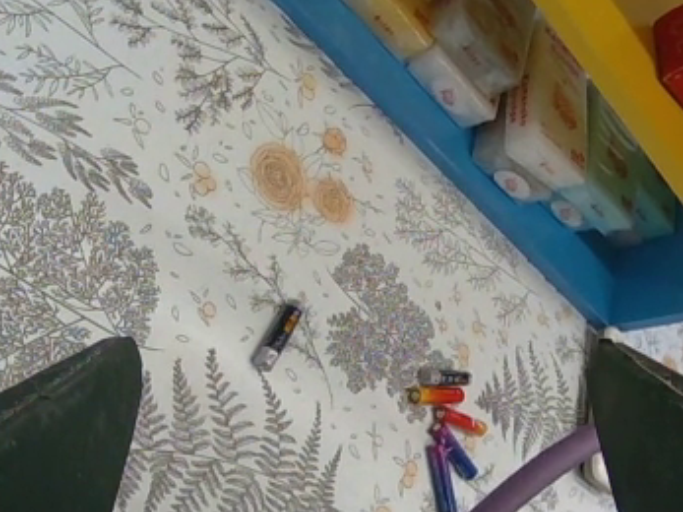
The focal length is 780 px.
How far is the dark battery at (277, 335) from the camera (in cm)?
41.1
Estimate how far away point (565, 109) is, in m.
0.556
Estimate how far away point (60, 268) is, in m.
0.327
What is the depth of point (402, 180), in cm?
51.0
